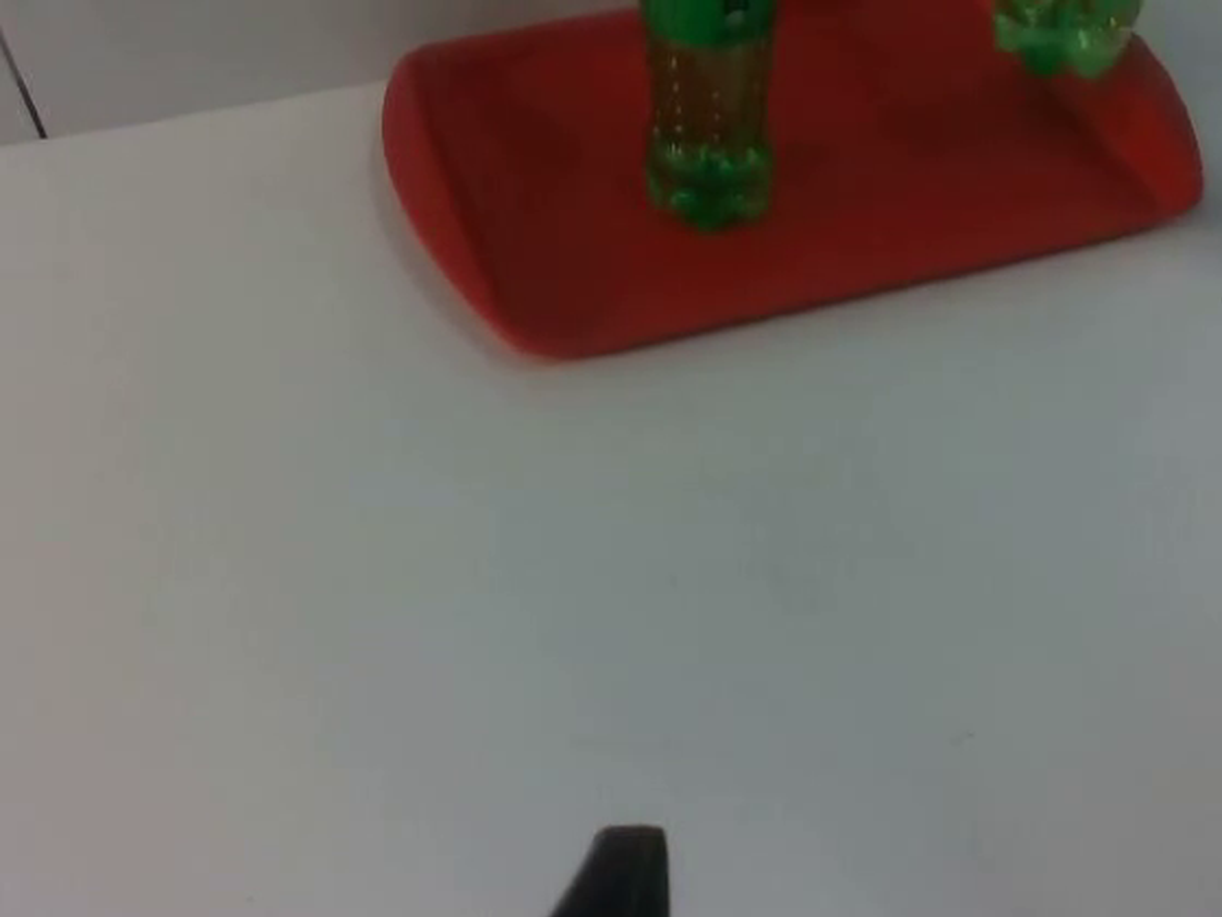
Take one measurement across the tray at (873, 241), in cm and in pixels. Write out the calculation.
Actual size ≈ 38.5 cm
Edge pixels: (409, 218), (1172, 83)
Size in the image = √((1172 - 409)² + (218 - 83)²) = 775 px
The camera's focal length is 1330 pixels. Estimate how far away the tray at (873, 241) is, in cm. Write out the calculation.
Distance from the camera = focal length · actual size / size in the image = 1330 · 38.5 / 775 = 66.1 cm
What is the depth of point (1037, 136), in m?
0.69
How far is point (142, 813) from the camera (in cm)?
44.1
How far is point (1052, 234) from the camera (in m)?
0.63
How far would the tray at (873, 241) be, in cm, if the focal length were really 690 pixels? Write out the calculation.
Distance from the camera = focal length · actual size / size in the image = 690 · 38.5 / 775 = 34.3 cm
